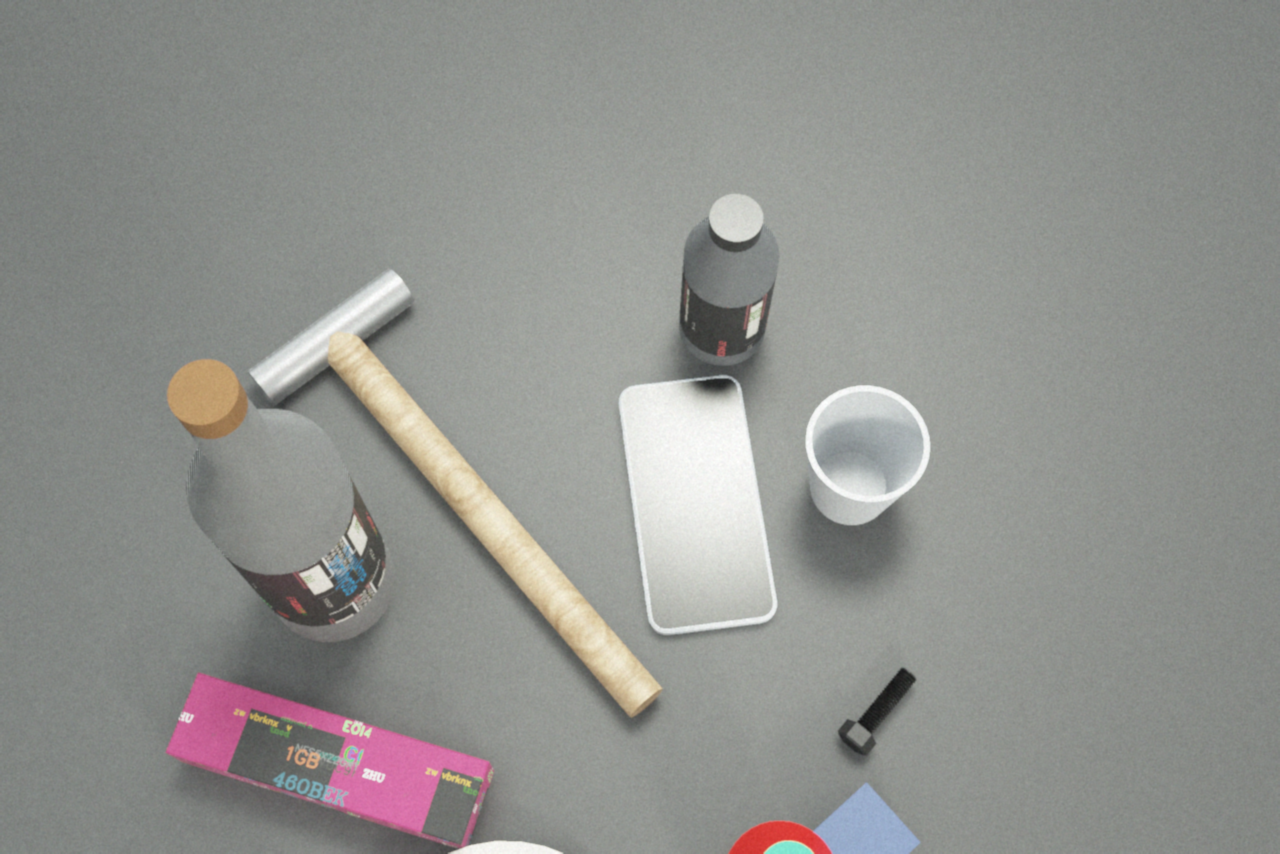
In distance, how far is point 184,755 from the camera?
0.86 meters

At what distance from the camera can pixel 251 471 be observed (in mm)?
702

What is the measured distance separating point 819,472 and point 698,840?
22.1 centimetres

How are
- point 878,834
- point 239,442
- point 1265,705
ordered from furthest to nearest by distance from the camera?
1. point 1265,705
2. point 878,834
3. point 239,442

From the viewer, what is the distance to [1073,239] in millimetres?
1015

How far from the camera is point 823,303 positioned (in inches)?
39.29

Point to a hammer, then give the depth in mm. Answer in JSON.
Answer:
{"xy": [451, 475], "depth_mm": 928}

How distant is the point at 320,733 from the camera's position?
2.827 ft

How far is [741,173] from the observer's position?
1.03 metres

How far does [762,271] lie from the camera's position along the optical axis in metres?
0.88

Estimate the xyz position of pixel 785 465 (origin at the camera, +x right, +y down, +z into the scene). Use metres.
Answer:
(0.091, 0.024, 0.958)

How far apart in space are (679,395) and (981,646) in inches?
9.40

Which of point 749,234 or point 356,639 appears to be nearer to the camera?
point 749,234

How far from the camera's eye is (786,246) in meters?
1.01

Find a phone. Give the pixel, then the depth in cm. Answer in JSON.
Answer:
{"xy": [696, 506], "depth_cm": 93.9}

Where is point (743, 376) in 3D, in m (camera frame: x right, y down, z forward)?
(0.066, -0.032, 0.979)

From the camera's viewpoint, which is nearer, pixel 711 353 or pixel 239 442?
pixel 239 442

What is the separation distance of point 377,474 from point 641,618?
7.38 inches

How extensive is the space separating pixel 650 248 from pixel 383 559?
0.28 metres
